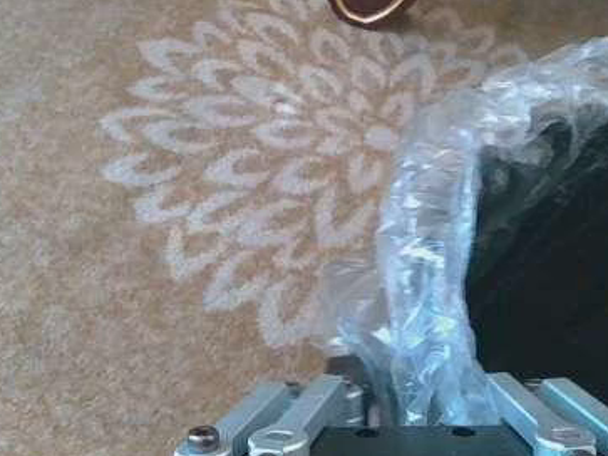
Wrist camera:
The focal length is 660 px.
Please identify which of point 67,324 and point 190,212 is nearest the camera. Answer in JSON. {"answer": "point 67,324"}
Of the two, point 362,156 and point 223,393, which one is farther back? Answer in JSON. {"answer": "point 362,156"}
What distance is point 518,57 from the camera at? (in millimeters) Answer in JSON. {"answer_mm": 678}
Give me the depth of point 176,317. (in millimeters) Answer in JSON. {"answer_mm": 453}
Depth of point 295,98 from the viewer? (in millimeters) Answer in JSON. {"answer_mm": 596}
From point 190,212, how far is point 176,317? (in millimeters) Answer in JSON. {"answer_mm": 90}
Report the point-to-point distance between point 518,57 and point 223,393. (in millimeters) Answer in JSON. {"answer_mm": 471}
